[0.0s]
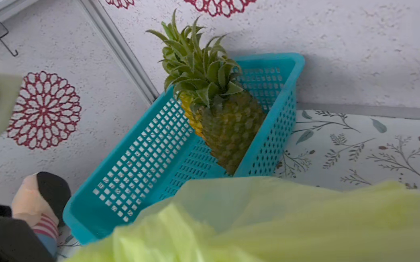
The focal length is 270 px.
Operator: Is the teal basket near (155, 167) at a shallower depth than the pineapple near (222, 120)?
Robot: no
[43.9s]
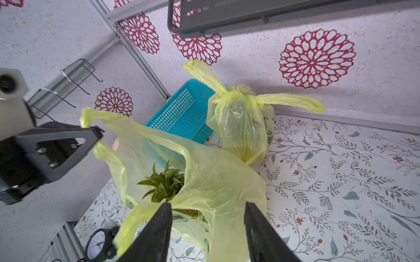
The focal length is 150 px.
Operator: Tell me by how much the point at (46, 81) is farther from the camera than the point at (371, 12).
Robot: 22.6 cm
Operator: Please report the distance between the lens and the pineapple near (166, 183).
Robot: 33.2 cm
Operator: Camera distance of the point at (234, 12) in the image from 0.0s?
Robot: 46.1 cm
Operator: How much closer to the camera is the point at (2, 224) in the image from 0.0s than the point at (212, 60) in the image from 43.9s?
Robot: 44.9 cm
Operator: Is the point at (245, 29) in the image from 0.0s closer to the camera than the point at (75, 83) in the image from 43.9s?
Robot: yes
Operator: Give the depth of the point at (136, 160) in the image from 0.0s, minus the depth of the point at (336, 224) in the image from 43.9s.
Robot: 14.8 cm
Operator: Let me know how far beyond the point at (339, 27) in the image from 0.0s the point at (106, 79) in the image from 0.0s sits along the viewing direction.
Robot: 33.6 cm
